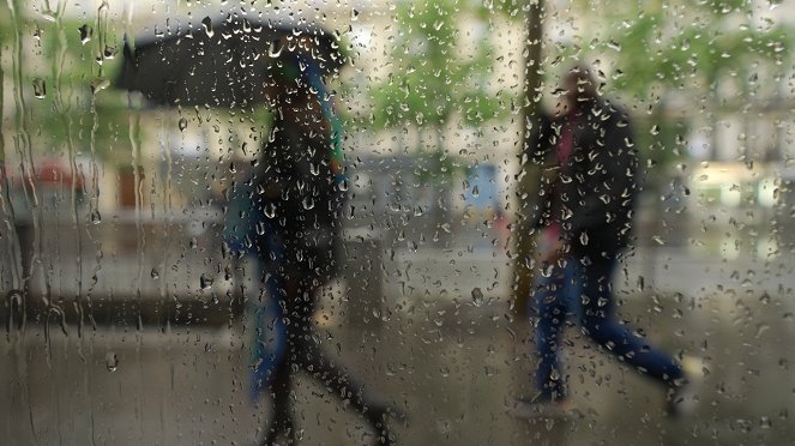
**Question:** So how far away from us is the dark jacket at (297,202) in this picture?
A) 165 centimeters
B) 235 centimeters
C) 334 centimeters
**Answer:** C)

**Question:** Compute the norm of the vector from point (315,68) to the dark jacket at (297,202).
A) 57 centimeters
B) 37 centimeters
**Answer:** A)

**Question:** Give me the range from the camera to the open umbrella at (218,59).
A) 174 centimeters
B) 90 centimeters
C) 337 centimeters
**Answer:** C)

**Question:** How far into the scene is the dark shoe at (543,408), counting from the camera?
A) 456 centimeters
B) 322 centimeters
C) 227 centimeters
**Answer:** B)

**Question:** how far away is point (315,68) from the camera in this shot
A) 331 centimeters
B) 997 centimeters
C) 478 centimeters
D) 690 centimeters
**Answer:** A)

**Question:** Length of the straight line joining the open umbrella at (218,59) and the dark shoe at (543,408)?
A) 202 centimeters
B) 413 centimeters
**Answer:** A)

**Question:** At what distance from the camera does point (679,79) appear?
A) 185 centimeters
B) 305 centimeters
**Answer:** B)

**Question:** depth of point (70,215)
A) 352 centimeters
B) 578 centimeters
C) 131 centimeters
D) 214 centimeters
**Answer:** A)

